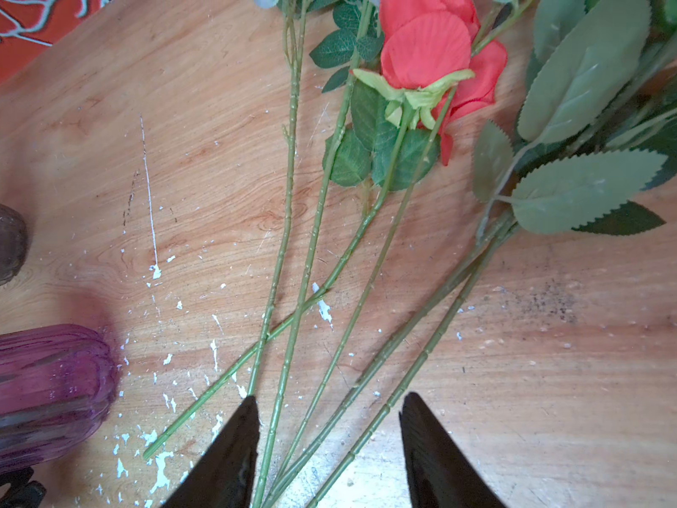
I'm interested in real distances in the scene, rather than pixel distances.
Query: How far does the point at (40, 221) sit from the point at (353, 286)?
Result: About 42.4 centimetres.
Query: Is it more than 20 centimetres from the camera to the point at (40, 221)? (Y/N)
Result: Y.
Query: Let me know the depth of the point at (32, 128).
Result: Looks like 39.3 centimetres.
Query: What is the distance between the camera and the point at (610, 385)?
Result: 14.7 centimetres from the camera.
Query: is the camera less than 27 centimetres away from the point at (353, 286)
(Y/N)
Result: Y.
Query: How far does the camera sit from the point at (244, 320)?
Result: Roughly 22.8 centimetres.
